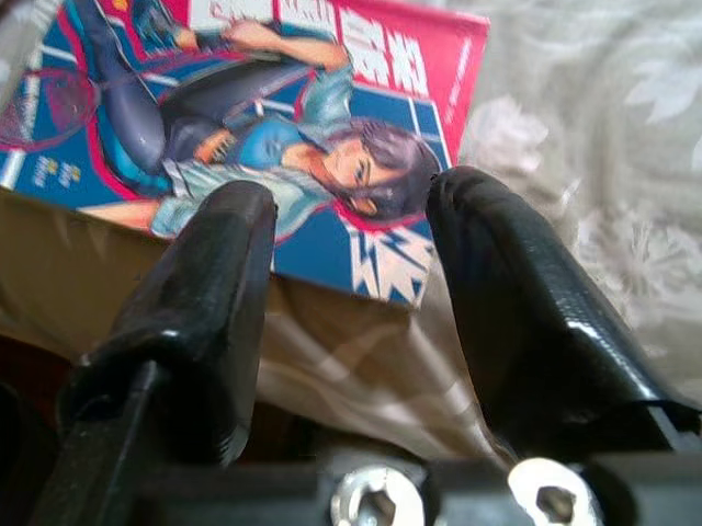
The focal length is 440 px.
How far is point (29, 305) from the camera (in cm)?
21.7
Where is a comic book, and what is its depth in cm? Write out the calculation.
Pixel: (332, 103)
Edges: (30, 60), (449, 164)
Size in pixels = √((449 − 30)² + (164 − 60)²) = 432 px
True size ≈ 20.1 cm
Distance = focal length × true size / size in pixels = 440 × 20.1 / 432 = 20.5 cm
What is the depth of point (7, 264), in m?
0.212
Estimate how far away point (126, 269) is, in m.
0.200
